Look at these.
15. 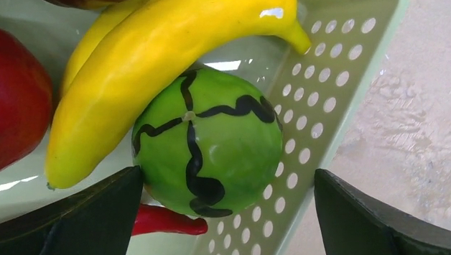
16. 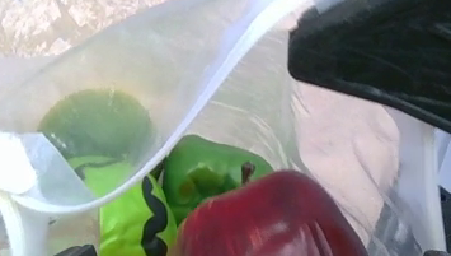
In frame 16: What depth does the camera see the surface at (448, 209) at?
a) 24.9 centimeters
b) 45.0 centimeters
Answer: b
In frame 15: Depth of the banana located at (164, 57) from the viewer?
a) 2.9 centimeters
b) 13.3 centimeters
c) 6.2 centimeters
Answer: b
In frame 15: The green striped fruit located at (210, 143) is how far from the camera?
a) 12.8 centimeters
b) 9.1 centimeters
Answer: a
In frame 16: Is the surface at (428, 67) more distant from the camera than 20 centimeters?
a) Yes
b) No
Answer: b
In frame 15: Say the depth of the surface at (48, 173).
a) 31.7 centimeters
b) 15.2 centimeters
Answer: b
